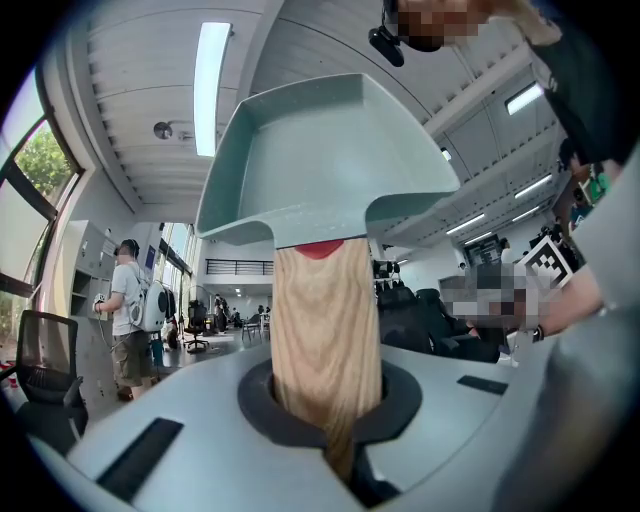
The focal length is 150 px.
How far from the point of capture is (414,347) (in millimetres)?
1028

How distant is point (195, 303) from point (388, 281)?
14.296ft

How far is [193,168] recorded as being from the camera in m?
1.511

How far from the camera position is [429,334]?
105.8 cm

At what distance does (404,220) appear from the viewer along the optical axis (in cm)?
376.4

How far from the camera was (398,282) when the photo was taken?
308.0 centimetres

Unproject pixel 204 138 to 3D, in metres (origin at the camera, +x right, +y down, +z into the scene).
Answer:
(-1.073, -1.090, 0.947)

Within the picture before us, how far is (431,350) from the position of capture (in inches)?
38.83

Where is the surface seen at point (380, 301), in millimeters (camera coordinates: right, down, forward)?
(537, 405, 1316)

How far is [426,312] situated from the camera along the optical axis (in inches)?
46.08

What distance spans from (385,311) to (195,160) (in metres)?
2.848

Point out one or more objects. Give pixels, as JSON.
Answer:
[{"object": "pan", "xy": [321, 165]}, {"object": "handle", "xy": [325, 329]}]

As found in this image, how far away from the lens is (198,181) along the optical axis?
1.737m
